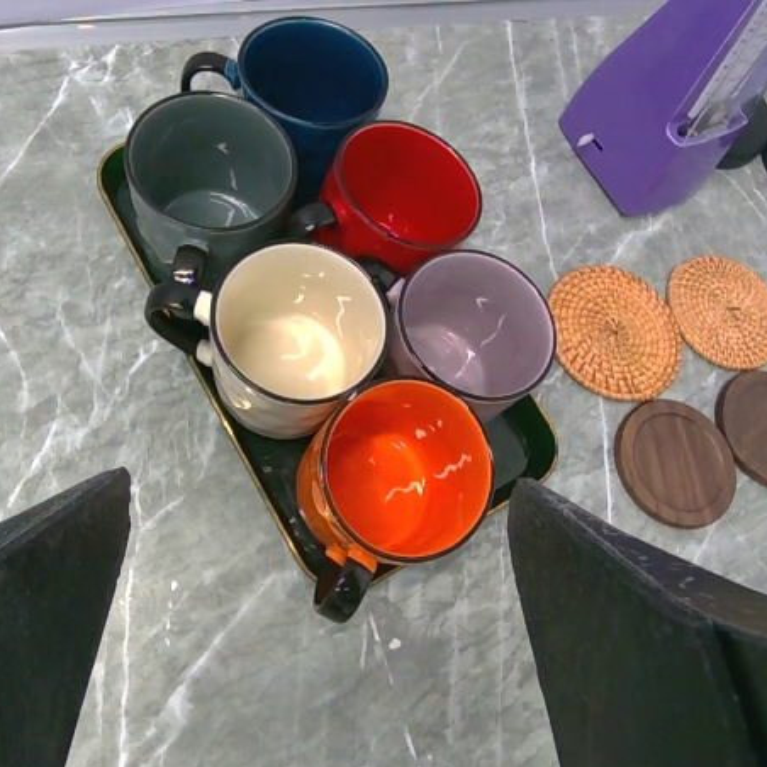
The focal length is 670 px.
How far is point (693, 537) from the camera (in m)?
0.438
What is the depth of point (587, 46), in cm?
58.0
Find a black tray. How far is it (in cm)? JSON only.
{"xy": [521, 433], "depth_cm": 43.1}
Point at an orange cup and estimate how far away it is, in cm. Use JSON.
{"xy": [397, 470], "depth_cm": 39.2}
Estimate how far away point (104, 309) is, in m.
0.406
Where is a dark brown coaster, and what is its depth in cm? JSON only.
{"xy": [672, 457], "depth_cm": 44.8}
